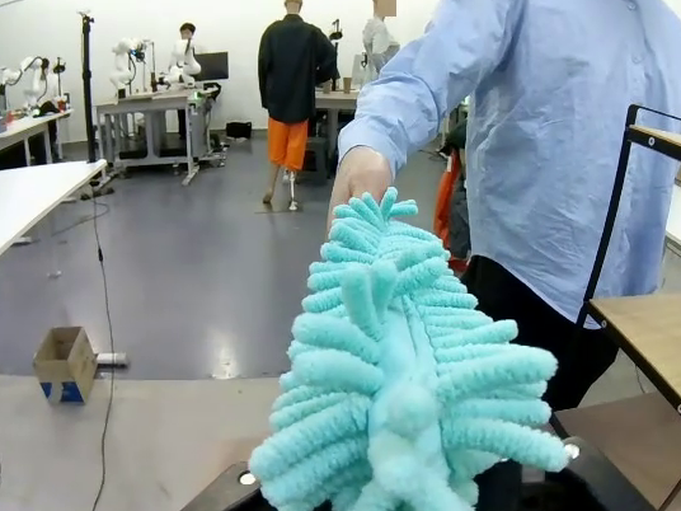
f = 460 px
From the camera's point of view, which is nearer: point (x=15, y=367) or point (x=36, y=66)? point (x=15, y=367)
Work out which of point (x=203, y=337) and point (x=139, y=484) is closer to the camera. point (x=139, y=484)
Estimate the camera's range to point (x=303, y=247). 9.8 ft
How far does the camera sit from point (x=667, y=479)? 1.2 ft
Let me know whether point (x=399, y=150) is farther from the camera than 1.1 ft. yes
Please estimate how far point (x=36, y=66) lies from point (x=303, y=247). 13.4 ft
